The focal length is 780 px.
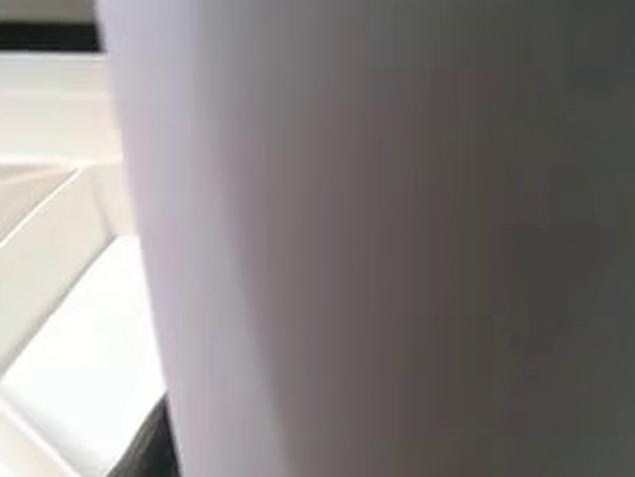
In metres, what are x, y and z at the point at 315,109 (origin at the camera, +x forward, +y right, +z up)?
(0.047, 0.000, 0.008)

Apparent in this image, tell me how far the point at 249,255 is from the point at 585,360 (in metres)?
0.023

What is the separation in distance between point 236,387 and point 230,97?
21 millimetres

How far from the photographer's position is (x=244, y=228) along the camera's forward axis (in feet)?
0.172

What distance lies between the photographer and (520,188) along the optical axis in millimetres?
45

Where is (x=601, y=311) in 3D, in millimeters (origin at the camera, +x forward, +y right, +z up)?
(47, 18, -5)

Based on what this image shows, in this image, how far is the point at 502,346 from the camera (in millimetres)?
49

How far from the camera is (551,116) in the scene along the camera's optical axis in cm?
4.4

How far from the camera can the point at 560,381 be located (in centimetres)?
4.9

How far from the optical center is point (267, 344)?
0.054 m

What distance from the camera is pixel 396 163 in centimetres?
4.7

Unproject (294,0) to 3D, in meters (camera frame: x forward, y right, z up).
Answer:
(0.045, -0.001, 0.014)

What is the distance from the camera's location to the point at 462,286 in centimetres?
4.8

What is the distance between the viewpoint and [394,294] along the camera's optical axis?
0.050 m
